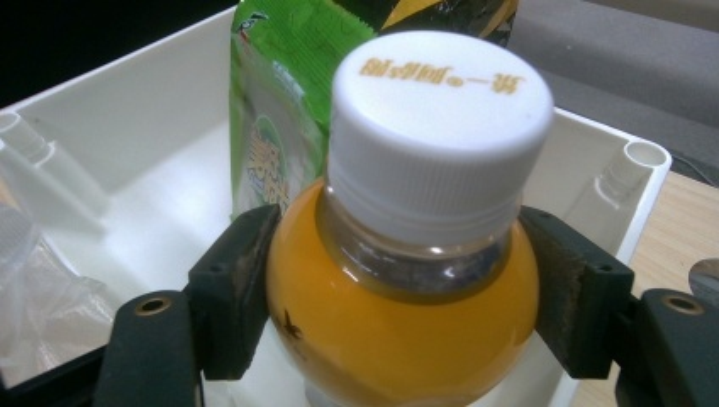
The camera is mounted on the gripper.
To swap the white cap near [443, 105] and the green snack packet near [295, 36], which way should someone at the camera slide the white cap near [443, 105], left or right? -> left
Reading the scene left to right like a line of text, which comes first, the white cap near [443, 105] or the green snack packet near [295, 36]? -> the green snack packet
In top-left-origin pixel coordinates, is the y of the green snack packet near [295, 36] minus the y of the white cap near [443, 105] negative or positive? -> negative
